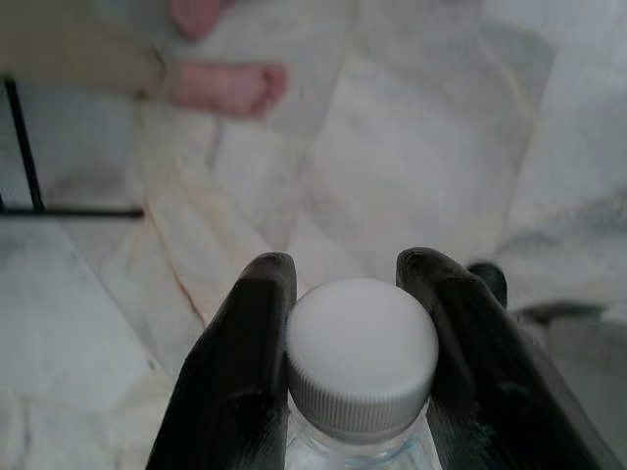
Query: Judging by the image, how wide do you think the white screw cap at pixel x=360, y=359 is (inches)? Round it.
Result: roughly 1 in
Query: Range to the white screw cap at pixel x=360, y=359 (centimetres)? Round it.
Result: roughly 7 cm
